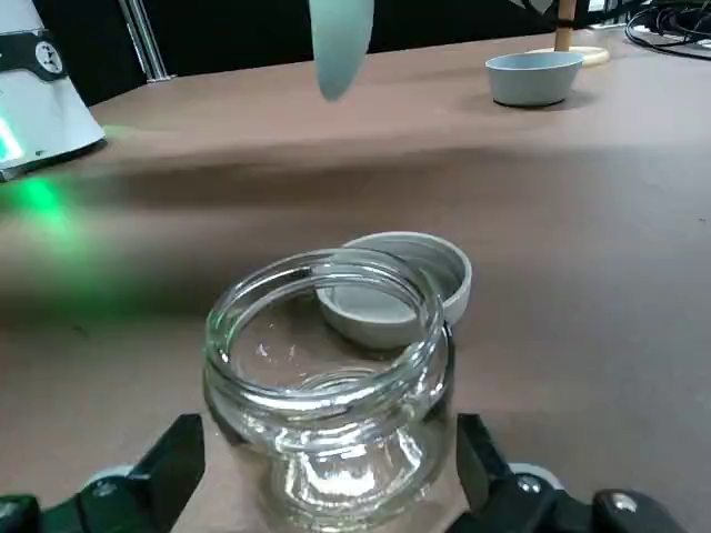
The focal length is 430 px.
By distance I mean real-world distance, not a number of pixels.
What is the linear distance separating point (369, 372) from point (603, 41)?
3.212ft

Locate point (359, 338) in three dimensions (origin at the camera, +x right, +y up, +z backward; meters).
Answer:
(0.001, -0.034, -0.210)

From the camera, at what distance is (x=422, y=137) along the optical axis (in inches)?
19.23

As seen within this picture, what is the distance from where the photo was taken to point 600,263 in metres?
0.253

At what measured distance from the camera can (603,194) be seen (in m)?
0.324

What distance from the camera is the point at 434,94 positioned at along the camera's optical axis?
0.649 meters

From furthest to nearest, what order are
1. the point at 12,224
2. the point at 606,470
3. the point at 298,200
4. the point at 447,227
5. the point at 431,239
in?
the point at 12,224 > the point at 298,200 > the point at 447,227 > the point at 431,239 > the point at 606,470

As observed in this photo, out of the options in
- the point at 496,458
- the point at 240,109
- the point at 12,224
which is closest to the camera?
the point at 496,458

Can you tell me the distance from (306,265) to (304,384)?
5.6cm

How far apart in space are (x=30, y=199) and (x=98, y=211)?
122mm

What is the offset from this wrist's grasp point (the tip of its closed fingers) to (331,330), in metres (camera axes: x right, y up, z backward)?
(-0.005, 0.023, -0.067)

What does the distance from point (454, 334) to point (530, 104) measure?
0.433 meters

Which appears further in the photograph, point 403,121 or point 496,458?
point 403,121

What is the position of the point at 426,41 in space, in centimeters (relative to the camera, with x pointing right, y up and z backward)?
(17.2, 56.5, -106.4)

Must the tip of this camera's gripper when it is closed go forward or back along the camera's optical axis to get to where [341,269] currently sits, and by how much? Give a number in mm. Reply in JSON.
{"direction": "forward", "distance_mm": 43}

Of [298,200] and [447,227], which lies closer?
[447,227]

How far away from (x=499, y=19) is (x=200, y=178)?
915mm

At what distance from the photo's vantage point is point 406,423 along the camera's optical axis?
5.69 inches

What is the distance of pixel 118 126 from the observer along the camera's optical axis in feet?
2.386

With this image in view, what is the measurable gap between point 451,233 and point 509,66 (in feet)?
1.292

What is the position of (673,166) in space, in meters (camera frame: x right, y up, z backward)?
(0.261, 0.085, -0.352)

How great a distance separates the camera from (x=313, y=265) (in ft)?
0.664

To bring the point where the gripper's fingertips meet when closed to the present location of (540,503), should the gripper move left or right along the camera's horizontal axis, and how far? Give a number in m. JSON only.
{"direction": "right", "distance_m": 0.047}

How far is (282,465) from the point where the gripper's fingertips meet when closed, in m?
0.028

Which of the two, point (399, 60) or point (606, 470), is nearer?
point (606, 470)

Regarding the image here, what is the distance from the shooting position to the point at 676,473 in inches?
5.81

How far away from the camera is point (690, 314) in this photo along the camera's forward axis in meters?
0.210
